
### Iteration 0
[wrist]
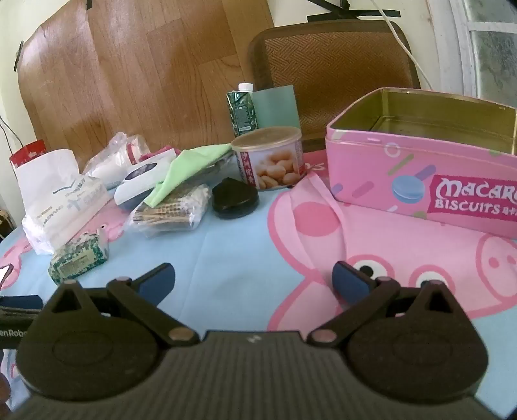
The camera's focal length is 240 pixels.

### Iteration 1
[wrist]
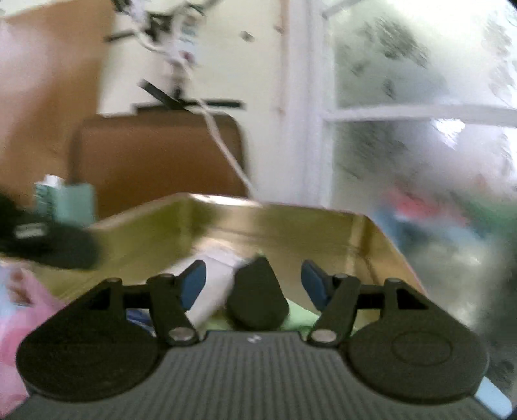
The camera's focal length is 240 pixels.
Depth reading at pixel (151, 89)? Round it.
40 centimetres.
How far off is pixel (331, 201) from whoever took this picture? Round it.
47 centimetres.
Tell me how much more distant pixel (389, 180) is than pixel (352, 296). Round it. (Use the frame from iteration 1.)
25 centimetres.
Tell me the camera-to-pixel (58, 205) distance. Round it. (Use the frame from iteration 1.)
32 centimetres.
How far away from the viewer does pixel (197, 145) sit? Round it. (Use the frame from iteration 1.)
43 centimetres.
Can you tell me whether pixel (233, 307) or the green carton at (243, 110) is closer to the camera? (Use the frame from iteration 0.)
Pixel (233, 307).
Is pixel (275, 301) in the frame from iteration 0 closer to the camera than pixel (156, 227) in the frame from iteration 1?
Yep.
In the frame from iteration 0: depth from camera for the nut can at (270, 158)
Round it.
24 centimetres.
